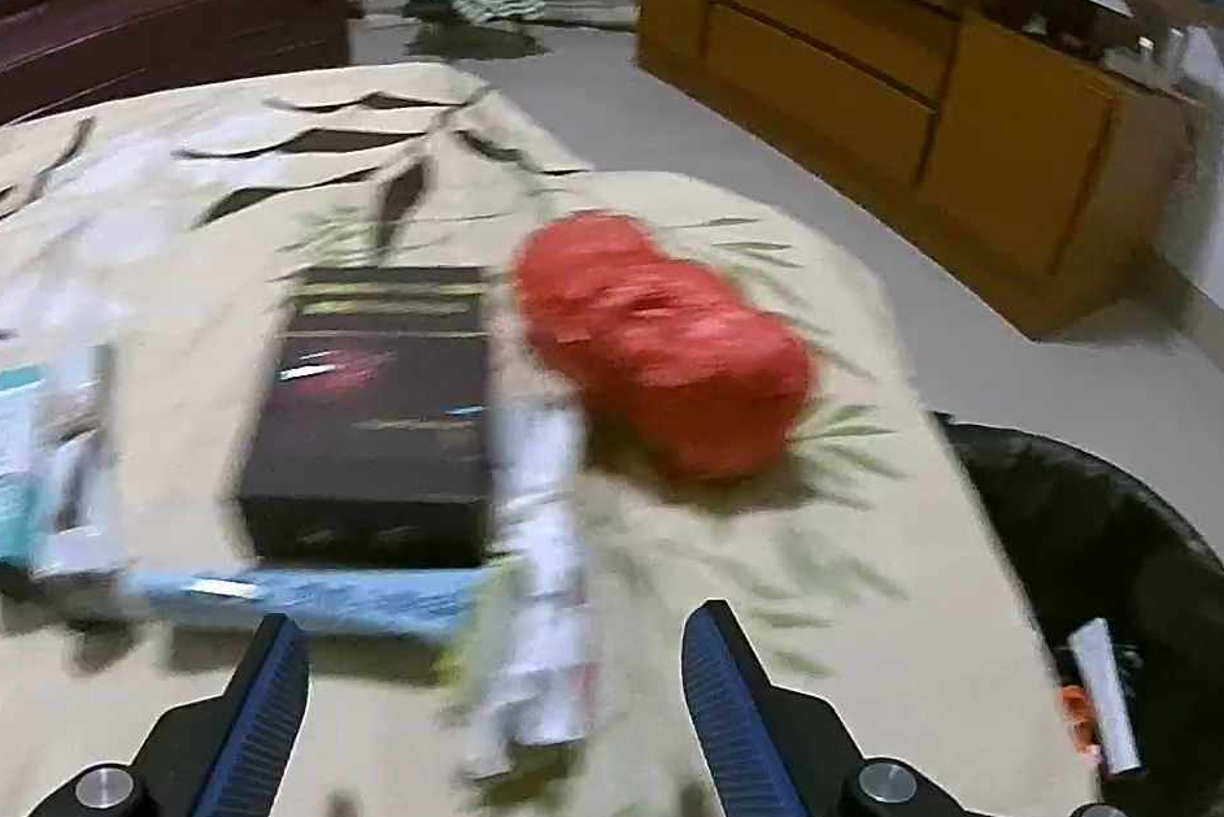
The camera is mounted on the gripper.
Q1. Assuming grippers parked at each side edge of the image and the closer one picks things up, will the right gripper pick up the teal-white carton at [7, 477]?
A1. no

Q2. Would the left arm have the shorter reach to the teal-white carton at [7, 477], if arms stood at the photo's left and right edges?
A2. yes

